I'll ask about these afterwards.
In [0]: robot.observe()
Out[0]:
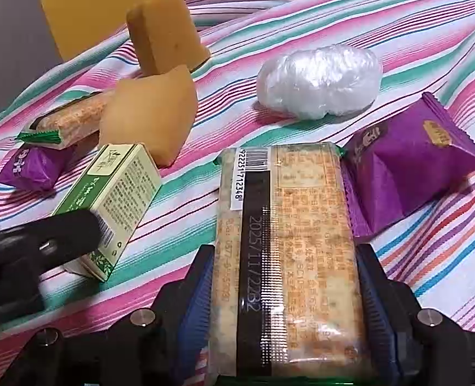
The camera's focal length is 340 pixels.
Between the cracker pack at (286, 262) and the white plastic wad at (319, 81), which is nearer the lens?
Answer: the cracker pack
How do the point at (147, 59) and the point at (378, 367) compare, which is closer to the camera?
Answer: the point at (378, 367)
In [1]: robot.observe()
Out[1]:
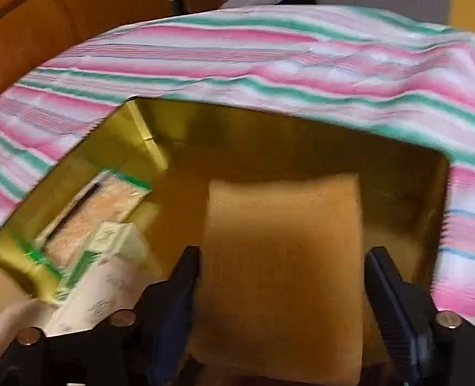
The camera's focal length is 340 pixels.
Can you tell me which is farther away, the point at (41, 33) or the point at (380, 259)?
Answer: the point at (41, 33)
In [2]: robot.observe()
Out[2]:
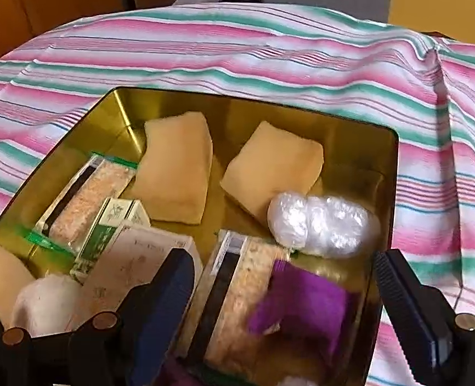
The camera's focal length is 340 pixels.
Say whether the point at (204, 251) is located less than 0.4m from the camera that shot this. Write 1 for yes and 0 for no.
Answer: 1
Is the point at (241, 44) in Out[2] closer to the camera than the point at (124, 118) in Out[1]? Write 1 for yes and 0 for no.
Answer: 0
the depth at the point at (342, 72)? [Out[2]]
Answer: approximately 0.356m
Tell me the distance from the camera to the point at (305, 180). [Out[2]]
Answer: approximately 0.240m
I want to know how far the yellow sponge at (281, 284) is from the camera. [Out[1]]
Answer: approximately 0.102m
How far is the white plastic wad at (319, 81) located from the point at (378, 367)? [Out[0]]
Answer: approximately 0.146m
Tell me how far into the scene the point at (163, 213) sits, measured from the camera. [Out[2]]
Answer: approximately 0.252m
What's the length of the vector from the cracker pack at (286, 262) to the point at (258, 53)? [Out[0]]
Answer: approximately 0.232m
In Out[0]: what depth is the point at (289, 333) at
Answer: approximately 0.091m
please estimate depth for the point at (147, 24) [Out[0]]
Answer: approximately 0.252m
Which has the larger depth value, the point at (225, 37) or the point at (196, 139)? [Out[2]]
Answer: the point at (225, 37)
